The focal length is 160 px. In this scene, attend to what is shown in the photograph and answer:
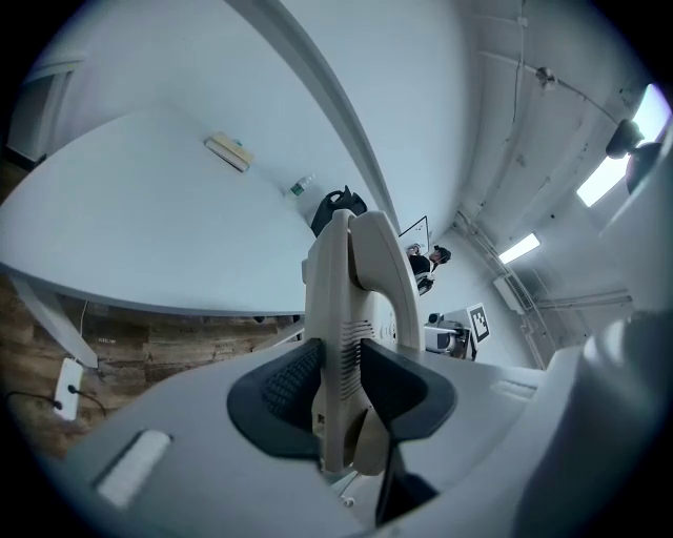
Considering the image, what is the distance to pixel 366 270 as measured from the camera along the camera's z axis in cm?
11.7

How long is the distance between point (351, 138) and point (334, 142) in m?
0.15

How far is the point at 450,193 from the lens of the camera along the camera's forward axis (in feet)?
7.62

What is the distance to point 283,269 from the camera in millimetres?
469

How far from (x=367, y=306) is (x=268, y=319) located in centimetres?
125.8

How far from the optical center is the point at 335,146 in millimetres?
1106

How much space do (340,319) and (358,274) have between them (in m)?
0.04

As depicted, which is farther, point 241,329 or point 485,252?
point 485,252

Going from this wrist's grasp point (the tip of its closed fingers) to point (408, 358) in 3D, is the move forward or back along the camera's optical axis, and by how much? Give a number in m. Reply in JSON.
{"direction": "back", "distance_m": 0.034}

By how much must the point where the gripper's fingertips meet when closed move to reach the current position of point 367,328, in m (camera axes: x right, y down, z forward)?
(0.014, -0.004, 0.010)

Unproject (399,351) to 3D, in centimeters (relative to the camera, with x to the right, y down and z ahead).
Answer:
(3.6, 5.1, 8.5)

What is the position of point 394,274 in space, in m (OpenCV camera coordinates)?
(0.040, 0.006, 0.111)

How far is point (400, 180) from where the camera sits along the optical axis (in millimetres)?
1564

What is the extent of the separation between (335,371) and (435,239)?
14.822ft

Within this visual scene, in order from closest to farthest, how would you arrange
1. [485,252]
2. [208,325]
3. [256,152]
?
[208,325] < [256,152] < [485,252]

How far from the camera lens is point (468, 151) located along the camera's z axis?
1.62m

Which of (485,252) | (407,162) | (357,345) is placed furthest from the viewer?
(485,252)

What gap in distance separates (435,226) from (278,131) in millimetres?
3353

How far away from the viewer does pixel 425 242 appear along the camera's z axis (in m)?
2.30

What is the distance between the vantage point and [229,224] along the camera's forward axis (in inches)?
14.74

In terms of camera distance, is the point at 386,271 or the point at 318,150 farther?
the point at 318,150

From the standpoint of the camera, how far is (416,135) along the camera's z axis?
1167 mm

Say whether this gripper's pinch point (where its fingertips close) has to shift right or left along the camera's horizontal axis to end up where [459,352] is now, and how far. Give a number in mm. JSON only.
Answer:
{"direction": "right", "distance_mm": 174}

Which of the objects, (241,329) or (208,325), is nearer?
(208,325)

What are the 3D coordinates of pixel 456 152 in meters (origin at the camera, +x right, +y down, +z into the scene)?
(1.568, -1.517, 1.556)

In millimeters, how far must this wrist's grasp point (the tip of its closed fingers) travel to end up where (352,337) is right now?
2

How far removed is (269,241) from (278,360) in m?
0.49
